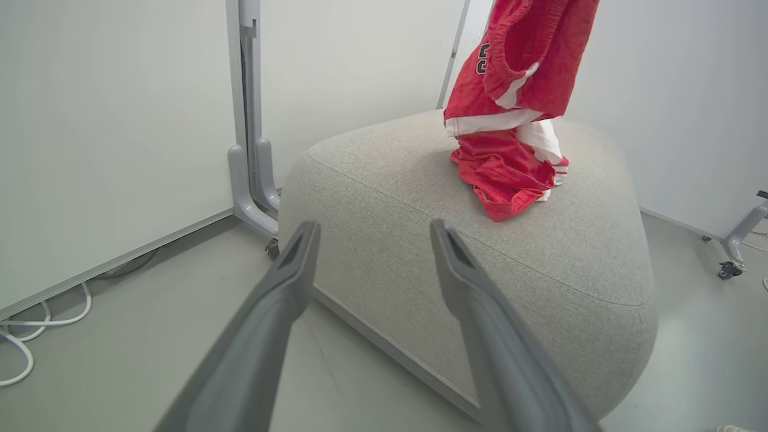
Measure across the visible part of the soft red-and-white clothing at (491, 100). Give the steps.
Real size ≈ 13.3 cm
Opposite edges: (452, 93), (563, 113)
Size in pixels = √((563 - 452)² + (113 - 93)²) = 113 px
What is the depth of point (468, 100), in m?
0.36
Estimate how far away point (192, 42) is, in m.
0.52
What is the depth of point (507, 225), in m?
0.35
